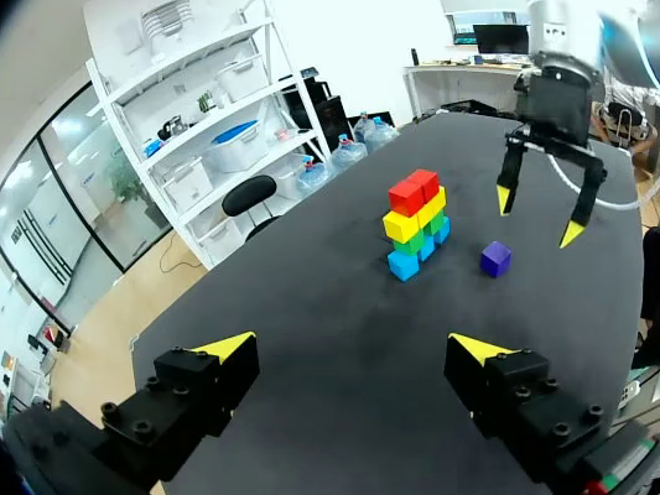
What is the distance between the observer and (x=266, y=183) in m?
1.29

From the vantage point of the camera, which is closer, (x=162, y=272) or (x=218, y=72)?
(x=218, y=72)

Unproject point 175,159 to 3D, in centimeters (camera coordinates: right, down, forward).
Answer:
(-107.8, -59.6, 149.7)

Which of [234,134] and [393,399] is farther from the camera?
[234,134]

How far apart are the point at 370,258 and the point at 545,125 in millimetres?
304

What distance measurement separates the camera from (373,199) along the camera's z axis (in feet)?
1.68

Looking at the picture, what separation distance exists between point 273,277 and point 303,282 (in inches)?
2.62

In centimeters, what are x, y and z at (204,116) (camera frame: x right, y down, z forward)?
(-89.2, -89.9, 150.9)

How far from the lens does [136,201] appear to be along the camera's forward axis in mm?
2593

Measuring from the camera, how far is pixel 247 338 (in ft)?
0.31

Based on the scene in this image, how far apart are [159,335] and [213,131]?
5.332ft

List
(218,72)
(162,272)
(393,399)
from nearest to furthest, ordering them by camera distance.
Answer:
(393,399) → (218,72) → (162,272)

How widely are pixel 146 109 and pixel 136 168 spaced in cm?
57.1

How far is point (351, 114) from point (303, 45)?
86.4cm

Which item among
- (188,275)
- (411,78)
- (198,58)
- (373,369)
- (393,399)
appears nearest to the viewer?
(393,399)

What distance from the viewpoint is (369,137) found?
1.84 metres

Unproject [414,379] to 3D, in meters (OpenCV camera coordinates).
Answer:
(0.088, 0.143, 0.245)

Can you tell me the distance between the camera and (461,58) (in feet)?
6.50

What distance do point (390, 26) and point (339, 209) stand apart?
288.8cm

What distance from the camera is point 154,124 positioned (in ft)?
4.39

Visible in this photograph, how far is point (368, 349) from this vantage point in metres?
0.29

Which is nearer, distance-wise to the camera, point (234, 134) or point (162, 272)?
point (234, 134)

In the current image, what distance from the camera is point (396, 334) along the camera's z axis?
29.3 cm
